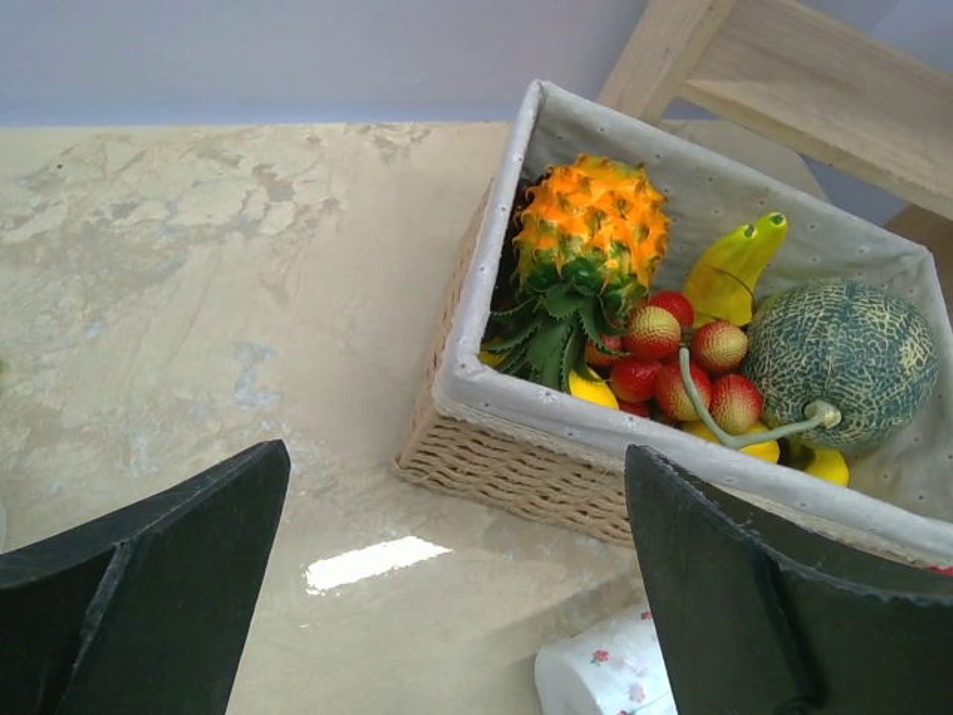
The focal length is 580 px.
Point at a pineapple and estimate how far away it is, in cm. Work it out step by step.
Location: (590, 245)
Edge pixels: (516, 258), (647, 289)
Apparent size = sqrt((647 - 516)**2 + (289 - 258)**2) = 135 px
Actual size ~ 8.5 cm
Depth = focal length * actual size / apparent size = 580 * 8.5 / 135 = 36.5 cm
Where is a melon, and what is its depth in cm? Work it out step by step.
Location: (845, 343)
Edge pixels: (824, 448), (857, 281)
Apparent size = sqrt((857 - 824)**2 + (448 - 281)**2) = 170 px
Actual size ~ 11.3 cm
Depth = focal length * actual size / apparent size = 580 * 11.3 / 170 = 38.6 cm
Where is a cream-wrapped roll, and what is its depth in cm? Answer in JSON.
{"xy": [603, 671], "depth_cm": 33.0}
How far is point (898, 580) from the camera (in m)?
0.067
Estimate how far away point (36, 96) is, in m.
0.479
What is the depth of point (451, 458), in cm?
38.8
